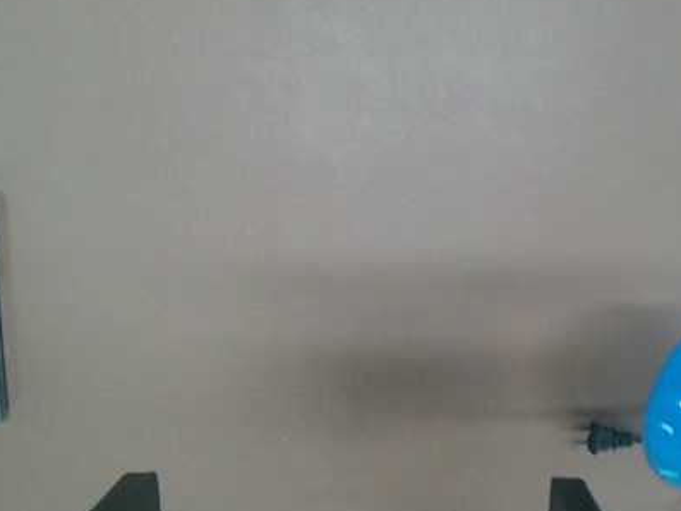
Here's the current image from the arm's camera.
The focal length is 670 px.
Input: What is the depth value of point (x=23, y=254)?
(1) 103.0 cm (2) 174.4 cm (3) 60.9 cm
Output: (3)
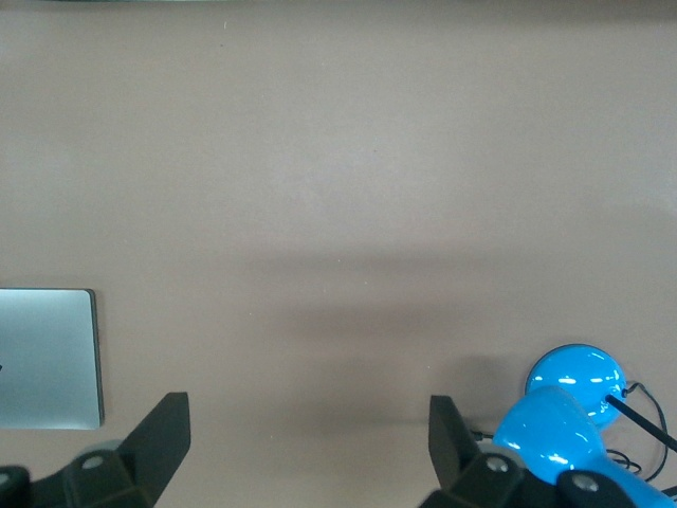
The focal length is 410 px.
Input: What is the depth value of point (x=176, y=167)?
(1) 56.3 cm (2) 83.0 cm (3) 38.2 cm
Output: (1)
